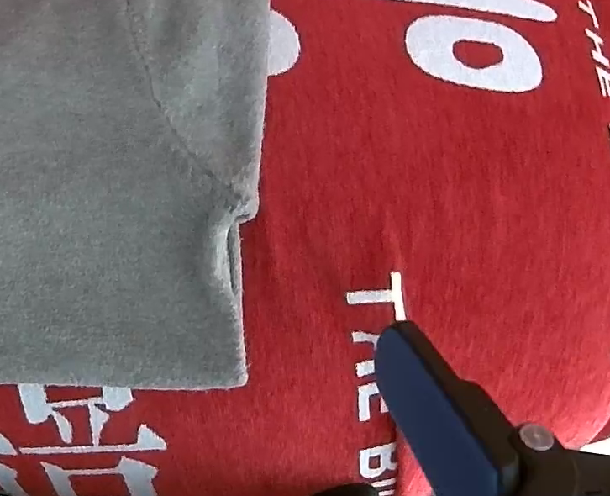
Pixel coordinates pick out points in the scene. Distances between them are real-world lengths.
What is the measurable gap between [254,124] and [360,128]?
0.270 ft

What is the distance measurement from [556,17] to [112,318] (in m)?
0.424

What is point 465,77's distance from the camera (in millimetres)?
360

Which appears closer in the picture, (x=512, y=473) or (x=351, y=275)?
(x=512, y=473)

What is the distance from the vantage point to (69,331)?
27.2cm

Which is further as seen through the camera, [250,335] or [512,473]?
[250,335]

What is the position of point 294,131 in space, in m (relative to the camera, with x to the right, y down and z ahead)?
(-0.006, -0.075, 0.333)

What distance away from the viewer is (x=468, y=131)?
1.172 ft

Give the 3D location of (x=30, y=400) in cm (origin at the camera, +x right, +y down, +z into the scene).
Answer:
(-17.9, 11.1, 31.1)

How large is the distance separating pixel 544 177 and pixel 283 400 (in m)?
0.248

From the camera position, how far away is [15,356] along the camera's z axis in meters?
0.268

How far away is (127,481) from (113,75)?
0.280m

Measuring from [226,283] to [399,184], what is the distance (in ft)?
0.446

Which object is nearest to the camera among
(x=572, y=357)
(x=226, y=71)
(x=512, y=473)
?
(x=512, y=473)

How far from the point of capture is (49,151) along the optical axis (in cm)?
26.3

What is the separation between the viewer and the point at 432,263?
1.135 feet

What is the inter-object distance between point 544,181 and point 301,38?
21.1cm

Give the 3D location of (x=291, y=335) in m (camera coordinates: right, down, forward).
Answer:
(-0.007, 0.055, 0.330)

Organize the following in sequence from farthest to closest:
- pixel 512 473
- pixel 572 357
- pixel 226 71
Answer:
1. pixel 572 357
2. pixel 226 71
3. pixel 512 473

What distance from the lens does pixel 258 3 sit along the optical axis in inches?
11.76

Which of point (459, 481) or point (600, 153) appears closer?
point (459, 481)

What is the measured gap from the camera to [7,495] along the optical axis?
0.346 metres

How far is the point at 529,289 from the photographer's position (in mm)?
362
